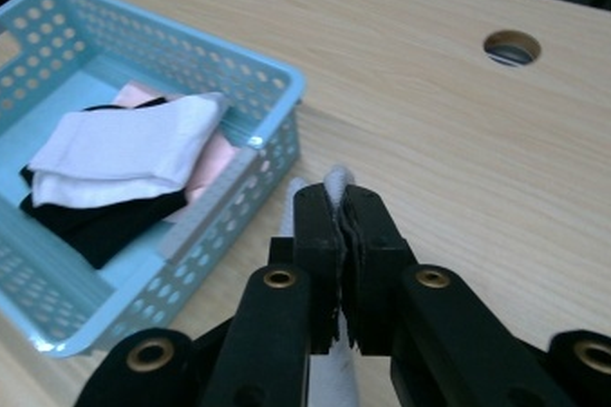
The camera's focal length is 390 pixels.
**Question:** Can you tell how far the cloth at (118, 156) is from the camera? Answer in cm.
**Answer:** 30 centimetres

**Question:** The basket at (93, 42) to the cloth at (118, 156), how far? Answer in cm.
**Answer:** 18 centimetres

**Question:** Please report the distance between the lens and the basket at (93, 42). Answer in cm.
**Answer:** 40 centimetres

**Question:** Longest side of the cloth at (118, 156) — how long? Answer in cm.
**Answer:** 13 centimetres

